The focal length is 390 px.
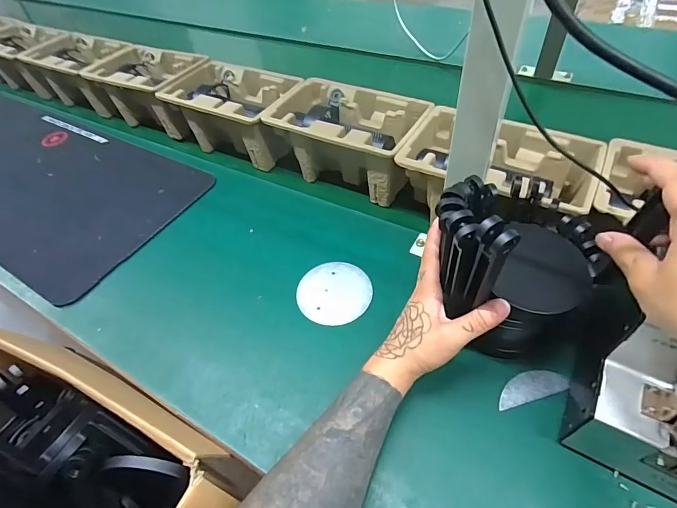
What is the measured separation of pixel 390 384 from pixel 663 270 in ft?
0.725

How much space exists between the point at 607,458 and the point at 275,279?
0.392 metres

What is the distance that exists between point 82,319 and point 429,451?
0.445 m

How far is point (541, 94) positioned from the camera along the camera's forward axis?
0.805m

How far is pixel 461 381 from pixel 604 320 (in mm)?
148

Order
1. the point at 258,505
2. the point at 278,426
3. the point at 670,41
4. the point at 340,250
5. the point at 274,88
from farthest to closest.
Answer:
the point at 670,41, the point at 274,88, the point at 340,250, the point at 278,426, the point at 258,505

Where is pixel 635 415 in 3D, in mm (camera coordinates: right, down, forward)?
(229, 125, 298)

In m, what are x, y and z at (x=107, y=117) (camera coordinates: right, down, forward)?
(-0.508, -0.300, 0.848)

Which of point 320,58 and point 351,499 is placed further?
point 320,58

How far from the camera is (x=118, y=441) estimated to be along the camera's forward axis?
0.376 m

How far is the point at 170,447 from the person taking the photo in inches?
13.16

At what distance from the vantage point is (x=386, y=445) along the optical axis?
1.224 ft

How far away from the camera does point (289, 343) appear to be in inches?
17.66

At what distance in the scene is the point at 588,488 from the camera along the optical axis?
1.097 feet

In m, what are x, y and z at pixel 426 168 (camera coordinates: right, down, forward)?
(0.110, -0.106, 0.481)

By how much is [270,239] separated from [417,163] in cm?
22.8

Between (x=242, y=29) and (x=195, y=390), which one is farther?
(x=242, y=29)

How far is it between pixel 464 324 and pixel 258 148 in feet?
1.475

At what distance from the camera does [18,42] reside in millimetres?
1003

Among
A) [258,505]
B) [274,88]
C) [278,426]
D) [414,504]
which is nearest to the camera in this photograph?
[258,505]

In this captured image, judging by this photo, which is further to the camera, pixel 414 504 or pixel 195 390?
pixel 195 390

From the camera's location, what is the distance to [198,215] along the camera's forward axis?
597mm

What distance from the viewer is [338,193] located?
62.9 cm
